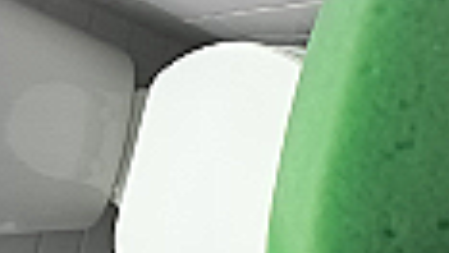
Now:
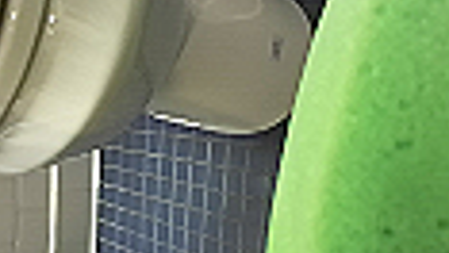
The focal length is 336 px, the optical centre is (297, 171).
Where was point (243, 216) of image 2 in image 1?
out of view
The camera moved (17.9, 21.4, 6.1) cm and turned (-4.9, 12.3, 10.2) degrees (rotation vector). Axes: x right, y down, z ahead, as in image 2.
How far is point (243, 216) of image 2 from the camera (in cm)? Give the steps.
In image 1: out of view, so can't triangulate
Estimated depth ≈ 66.4 cm
